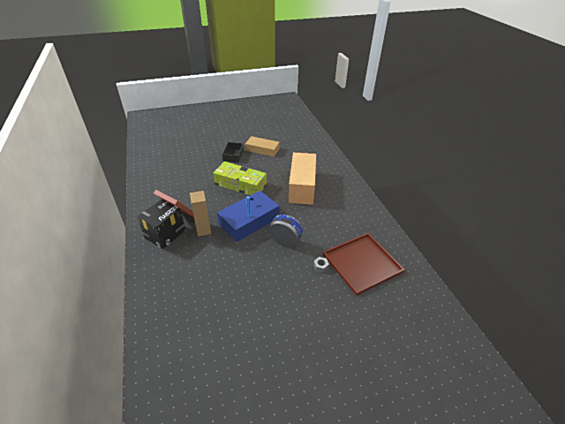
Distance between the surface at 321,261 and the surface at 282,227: 131 mm
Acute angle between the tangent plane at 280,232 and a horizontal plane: 90 degrees
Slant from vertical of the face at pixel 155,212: 90 degrees
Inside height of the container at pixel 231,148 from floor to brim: 27 mm
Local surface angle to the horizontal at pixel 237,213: 0 degrees
